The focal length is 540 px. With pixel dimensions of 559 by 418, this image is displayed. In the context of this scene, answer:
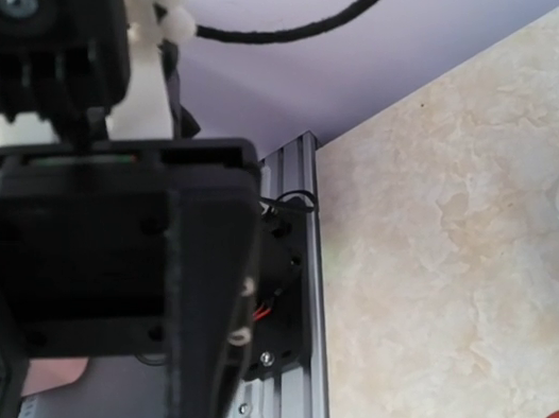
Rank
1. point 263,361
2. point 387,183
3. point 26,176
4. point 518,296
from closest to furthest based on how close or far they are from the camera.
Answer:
point 26,176
point 518,296
point 263,361
point 387,183

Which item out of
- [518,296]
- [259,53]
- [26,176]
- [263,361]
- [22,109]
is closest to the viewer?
[22,109]

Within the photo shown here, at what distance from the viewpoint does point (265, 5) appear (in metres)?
0.550

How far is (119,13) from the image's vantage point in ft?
0.319

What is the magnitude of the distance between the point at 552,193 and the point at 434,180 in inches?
4.47

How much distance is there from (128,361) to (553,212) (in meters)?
0.472

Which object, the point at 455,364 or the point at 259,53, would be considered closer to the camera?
the point at 455,364

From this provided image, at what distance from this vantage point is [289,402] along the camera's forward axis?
1.374 feet

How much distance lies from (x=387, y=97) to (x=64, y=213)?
532mm

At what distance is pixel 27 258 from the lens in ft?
0.452

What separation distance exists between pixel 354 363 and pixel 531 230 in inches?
6.46

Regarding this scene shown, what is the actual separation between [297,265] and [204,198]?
37.9cm

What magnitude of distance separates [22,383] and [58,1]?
11.6 centimetres

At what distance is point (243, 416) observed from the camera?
435 mm

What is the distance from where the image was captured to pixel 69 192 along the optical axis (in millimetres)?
125

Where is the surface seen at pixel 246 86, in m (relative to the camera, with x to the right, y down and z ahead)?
(-0.039, -0.143, 0.622)

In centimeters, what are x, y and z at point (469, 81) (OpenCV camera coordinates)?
(19.0, -12.7, 51.8)

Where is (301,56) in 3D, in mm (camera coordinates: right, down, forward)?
(24, -169, 586)

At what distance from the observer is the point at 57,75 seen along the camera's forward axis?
101 millimetres

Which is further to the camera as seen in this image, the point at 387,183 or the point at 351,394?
the point at 387,183

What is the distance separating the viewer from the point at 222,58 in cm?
59.7

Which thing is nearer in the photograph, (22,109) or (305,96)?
(22,109)

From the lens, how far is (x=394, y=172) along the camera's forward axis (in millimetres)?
510
